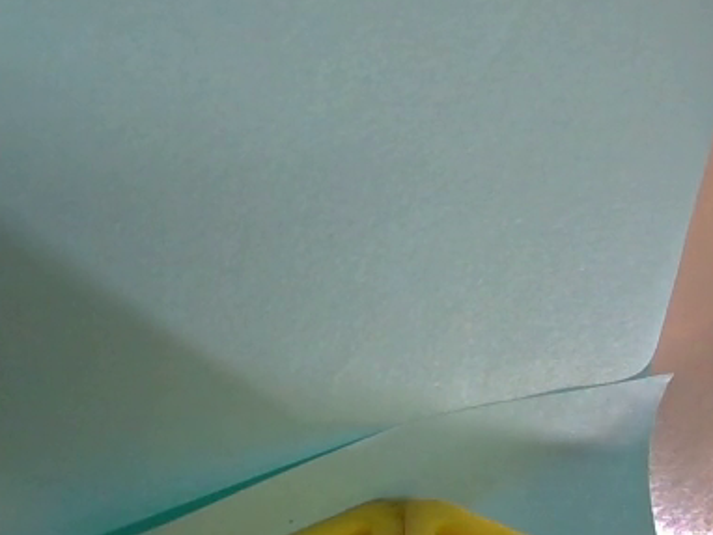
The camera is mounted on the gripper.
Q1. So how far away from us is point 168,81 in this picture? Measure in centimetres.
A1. 5.8 centimetres

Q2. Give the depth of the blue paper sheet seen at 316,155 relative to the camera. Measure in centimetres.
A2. 6.8 centimetres

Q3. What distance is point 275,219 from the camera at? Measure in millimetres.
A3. 68 millimetres

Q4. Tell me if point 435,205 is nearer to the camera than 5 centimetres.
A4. No

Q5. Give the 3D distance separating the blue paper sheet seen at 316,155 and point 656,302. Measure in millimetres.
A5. 74 millimetres

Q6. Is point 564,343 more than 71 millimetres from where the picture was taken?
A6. Yes

